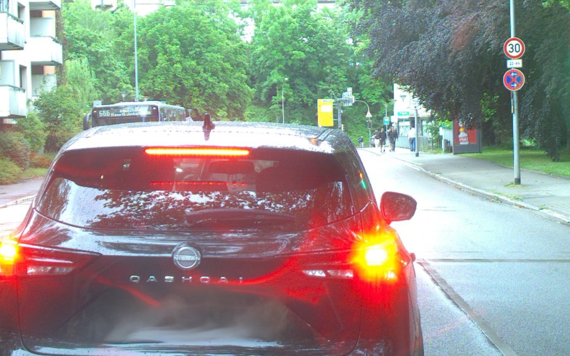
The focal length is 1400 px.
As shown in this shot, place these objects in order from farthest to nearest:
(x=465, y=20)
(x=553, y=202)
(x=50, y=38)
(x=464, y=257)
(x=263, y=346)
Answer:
(x=50, y=38) → (x=465, y=20) → (x=553, y=202) → (x=464, y=257) → (x=263, y=346)

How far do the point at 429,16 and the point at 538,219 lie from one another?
33159mm

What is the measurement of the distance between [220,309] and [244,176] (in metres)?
0.50

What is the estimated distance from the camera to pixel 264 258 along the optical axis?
5.15 meters

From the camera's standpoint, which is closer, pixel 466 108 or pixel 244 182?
pixel 244 182

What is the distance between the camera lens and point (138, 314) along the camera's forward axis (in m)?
5.15

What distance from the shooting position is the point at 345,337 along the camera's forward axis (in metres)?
5.17

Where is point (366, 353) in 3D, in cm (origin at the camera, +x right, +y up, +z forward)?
(30, -65, 517)

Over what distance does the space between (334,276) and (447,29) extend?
51868 mm

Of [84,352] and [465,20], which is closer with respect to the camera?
[84,352]

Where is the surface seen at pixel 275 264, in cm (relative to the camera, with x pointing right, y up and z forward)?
(-4, -31, 514)

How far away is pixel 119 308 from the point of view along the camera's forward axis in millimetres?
5212

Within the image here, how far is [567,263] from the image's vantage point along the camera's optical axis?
1745 cm

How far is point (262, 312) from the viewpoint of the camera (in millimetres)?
5139

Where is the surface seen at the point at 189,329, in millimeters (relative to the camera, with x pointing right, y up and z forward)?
(-352, -557, 5169)

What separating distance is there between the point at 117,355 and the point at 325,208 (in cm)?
93

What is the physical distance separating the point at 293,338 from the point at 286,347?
85mm

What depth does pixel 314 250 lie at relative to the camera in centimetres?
517

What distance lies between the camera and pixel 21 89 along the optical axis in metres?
53.0

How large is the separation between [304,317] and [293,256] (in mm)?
228

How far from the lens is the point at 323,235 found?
208 inches

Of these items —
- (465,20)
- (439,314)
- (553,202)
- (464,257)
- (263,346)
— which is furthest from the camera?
(465,20)
